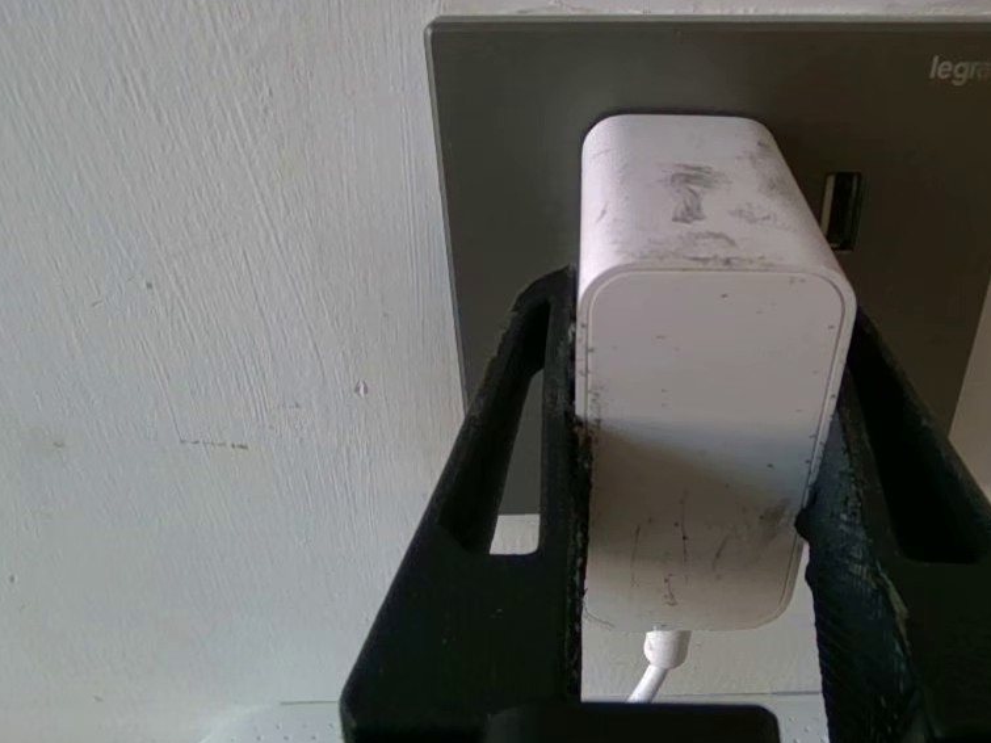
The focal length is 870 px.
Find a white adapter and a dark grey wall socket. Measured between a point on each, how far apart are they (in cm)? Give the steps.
White adapter: at (705, 365), depth ≈ 9.5 cm
Dark grey wall socket: at (504, 117), depth ≈ 12.4 cm
Offset across the image ≈ 4.3 cm
Depth offset = 12.4 - 9.5 = 2.9 cm
Total distance = √(offset across the image² + depth offset²) = √(4.3² + 2.9²) = 5.2 cm
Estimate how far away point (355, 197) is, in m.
0.139
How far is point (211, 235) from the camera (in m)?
0.142
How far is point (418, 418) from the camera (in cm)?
15.9
